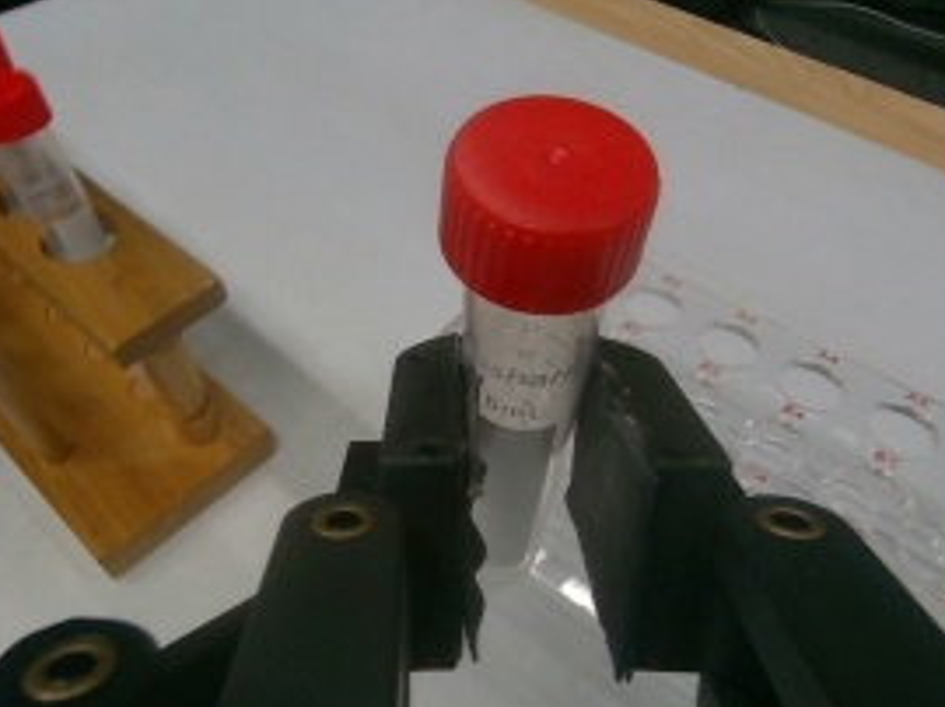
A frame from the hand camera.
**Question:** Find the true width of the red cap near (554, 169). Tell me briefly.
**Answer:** Just about 1.7 centimetres.

